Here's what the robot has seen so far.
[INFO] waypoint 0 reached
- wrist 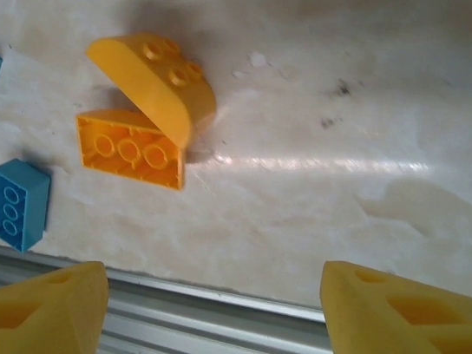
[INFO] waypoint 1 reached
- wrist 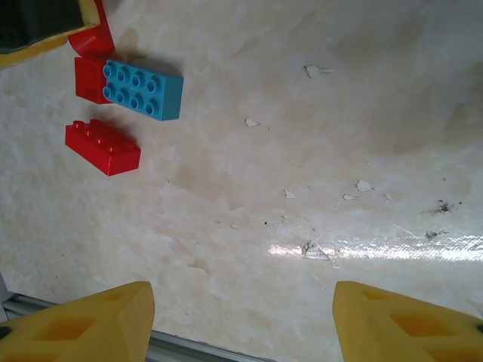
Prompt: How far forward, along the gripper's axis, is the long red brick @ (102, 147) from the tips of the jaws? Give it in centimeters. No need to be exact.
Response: 17 centimetres

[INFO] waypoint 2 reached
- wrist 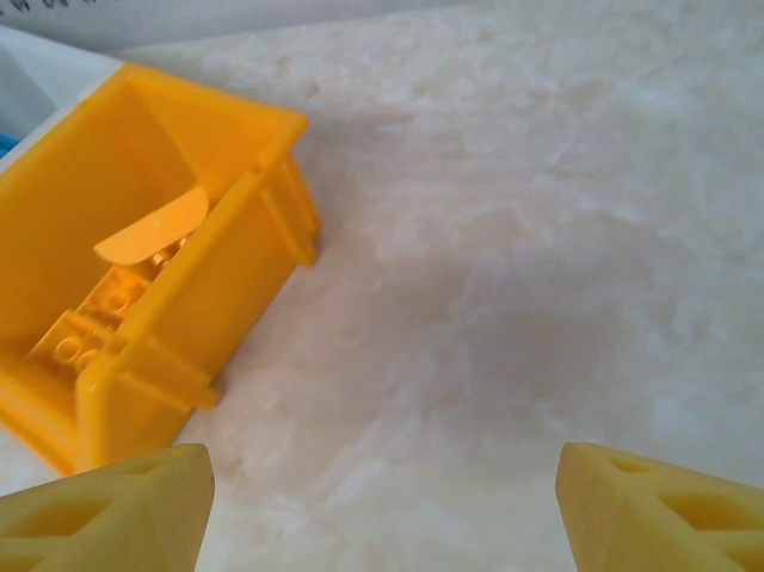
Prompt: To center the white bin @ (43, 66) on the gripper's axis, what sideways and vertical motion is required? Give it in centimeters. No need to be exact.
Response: left: 20 centimetres, then up: 7 centimetres

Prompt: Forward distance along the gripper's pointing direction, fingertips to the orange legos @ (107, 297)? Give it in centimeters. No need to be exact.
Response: 15 centimetres

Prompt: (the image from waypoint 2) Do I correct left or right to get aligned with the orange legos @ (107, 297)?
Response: left

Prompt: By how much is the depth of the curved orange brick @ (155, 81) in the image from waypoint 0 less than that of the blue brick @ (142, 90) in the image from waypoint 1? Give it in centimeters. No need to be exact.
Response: 7 centimetres

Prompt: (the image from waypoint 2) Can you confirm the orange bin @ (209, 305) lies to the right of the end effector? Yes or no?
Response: no

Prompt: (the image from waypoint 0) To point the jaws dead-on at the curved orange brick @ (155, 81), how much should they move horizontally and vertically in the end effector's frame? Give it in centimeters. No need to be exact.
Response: left: 2 centimetres, then up: 4 centimetres

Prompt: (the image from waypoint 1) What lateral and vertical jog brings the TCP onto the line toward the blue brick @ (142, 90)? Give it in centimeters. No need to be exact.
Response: left: 7 centimetres, then up: 4 centimetres

